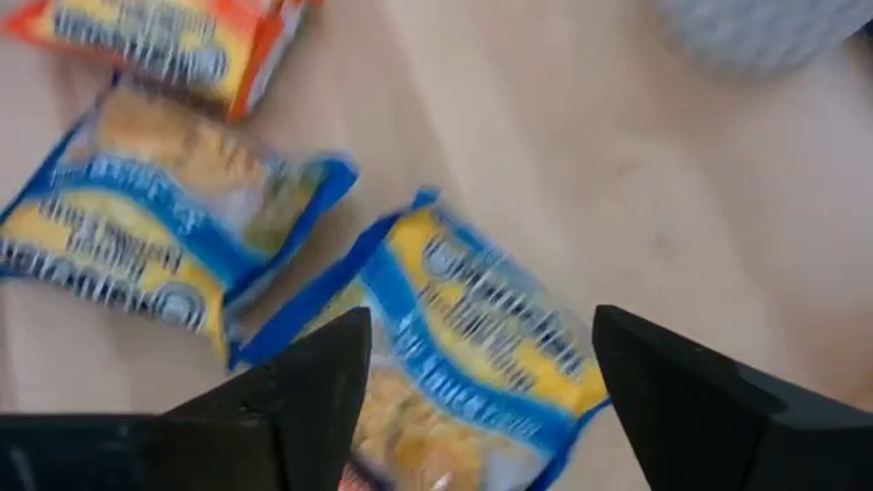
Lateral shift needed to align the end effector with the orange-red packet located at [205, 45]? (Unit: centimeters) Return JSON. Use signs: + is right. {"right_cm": -12.8}
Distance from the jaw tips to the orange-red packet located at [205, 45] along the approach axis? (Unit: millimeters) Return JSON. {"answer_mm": 146}
